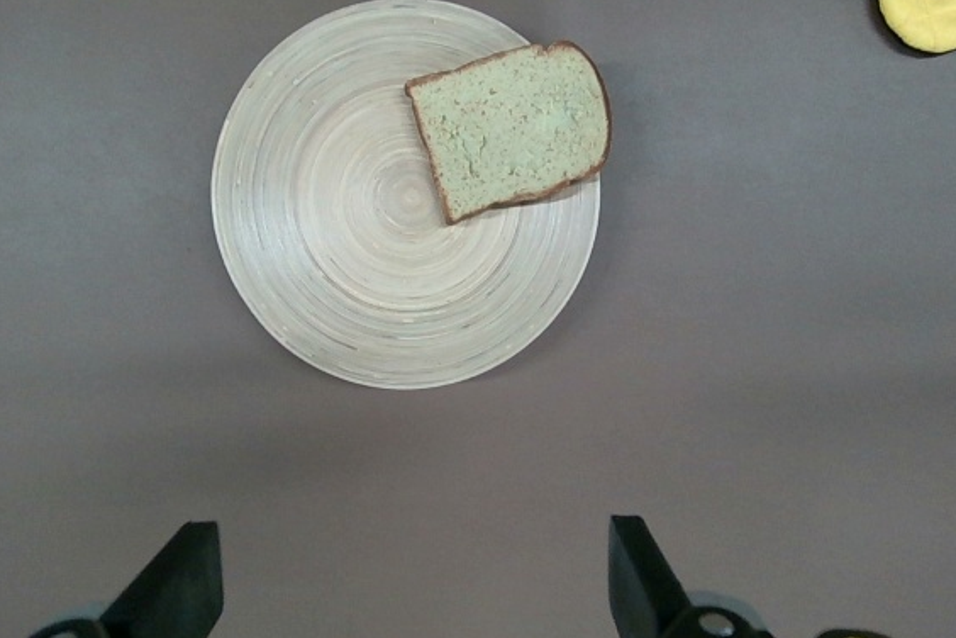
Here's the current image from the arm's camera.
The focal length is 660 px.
the plate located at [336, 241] along-axis offset from the gripper tips = 38 cm
Gripper-view vertical move to the bread = Up
horizontal and vertical fingertip correction for the plate = Left by 9 cm, then up by 6 cm
fingertip plane to the bread = 34 cm
the bread sideways distance from gripper = Right by 5 cm
